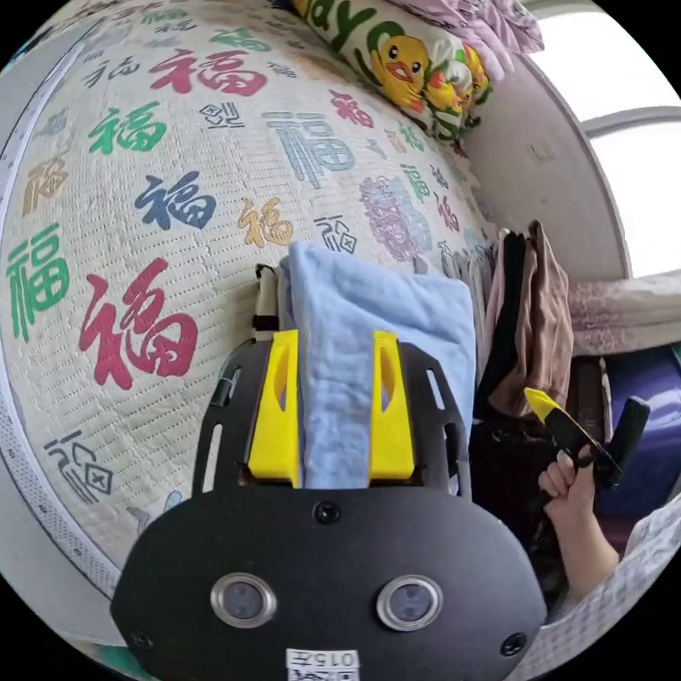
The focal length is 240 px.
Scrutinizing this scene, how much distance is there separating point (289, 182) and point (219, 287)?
162mm

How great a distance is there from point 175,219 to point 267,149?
15.7 cm

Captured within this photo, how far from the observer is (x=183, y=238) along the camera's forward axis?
17.6 cm

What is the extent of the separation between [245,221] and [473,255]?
432 millimetres

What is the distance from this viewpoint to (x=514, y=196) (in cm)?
65.9

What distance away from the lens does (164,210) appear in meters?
0.16

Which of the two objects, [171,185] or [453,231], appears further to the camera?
[453,231]

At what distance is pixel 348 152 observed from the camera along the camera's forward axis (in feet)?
1.03

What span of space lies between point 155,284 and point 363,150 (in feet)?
1.32

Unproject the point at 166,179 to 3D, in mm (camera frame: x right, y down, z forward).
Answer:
(-177, -161, 162)

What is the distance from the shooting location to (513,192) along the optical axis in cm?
65.5

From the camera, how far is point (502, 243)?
377mm

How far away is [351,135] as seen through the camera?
0.33m

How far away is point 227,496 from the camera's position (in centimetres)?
4.9

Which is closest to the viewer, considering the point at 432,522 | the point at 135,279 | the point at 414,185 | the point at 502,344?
the point at 432,522

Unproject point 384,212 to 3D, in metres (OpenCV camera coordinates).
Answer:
(0.072, -0.207, 0.342)

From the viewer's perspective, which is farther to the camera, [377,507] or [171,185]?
[171,185]

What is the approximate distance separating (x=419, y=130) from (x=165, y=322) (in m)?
0.83

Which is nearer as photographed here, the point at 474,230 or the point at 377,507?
the point at 377,507

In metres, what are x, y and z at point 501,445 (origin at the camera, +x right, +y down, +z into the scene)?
(0.424, 0.281, 0.502)

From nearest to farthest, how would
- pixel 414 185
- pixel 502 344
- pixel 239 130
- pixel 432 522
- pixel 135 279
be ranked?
pixel 432 522, pixel 135 279, pixel 239 130, pixel 502 344, pixel 414 185

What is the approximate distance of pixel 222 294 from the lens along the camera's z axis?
0.649ft

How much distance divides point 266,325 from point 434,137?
0.88m
